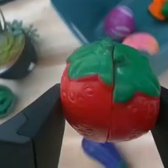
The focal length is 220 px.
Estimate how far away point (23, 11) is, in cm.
54.5
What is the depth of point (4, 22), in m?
0.408
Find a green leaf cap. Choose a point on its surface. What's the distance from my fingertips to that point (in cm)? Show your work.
Where the fingertips would meet: pixel (105, 90), depth ≈ 10.9 cm
Green leaf cap: pixel (133, 71), depth ≈ 8.1 cm
Forward = object depth - fingertip depth = 8.1 - 10.9 = -2.8 cm
Right of the fingertips ≈ 0.8 cm
Down from the fingertips ≈ -1.2 cm
Distance = sqrt(forward^2 + right^2 + down^2) = sqrt((-2.8)^2 + 0.8^2 + (-1.2)^2) = 3.1 cm
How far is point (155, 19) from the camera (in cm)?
35.3
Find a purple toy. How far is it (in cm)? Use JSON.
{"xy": [119, 19], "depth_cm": 33.0}
